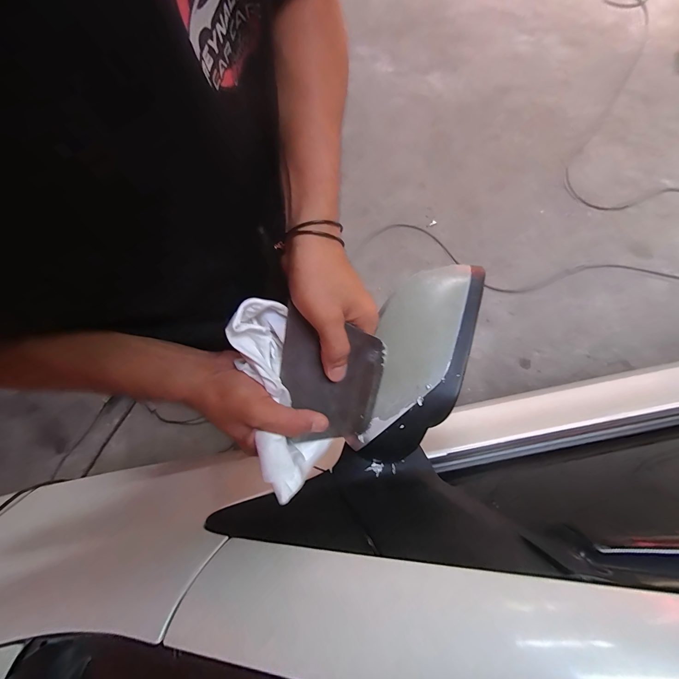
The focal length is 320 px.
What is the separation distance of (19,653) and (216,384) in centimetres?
32.6

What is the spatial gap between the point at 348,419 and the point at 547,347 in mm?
1481

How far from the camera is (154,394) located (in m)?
0.292

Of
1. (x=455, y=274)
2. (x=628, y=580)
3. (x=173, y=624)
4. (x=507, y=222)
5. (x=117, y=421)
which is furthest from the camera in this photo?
(x=507, y=222)

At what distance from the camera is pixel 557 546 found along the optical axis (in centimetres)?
21.0

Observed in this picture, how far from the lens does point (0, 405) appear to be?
1.347 meters

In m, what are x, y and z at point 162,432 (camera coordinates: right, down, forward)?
(-0.741, 0.390, 1.324)

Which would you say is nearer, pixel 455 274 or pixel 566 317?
pixel 455 274

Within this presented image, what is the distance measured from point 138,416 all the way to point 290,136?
1441 millimetres

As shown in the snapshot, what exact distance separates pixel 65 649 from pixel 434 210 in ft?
6.293

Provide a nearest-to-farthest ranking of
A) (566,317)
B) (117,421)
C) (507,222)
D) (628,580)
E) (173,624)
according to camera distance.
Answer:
1. (628,580)
2. (173,624)
3. (117,421)
4. (566,317)
5. (507,222)

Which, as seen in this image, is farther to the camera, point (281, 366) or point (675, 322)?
point (675, 322)

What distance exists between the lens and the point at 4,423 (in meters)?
1.295

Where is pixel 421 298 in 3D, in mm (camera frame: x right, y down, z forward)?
(92, -46, 357)

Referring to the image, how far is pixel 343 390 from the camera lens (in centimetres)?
30.8

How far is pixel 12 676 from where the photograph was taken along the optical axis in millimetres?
297

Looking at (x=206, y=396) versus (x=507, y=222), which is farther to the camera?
(x=507, y=222)

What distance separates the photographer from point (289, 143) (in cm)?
26.9

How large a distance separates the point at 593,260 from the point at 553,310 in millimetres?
336

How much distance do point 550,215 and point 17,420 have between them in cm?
270.7

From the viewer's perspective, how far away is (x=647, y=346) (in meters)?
1.385

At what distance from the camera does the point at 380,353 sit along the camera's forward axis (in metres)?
0.293

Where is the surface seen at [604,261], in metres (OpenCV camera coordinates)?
(1.328, -0.389, 1.587)
